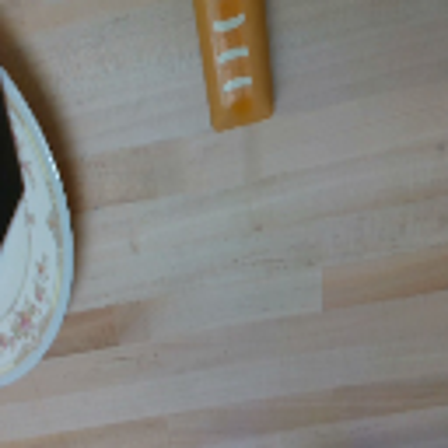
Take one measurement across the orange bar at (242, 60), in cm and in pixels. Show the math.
True size ~ 3.6 cm
Opposite edges: (204, 65), (267, 58)
Apparent size = sqrt((267 - 204)**2 + (65 - 58)**2) = 63 px
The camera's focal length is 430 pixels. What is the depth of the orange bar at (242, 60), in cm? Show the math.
Distance from the camera = focal length * true size / apparent size = 430 * 3.6 / 63 = 24.6 cm
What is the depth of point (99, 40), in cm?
25.5
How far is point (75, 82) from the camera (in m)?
0.263
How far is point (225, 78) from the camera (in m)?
0.243
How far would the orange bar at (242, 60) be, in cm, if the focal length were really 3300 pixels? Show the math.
Distance from the camera = focal length * true size / apparent size = 3300 * 3.6 / 63 = 188.6 cm
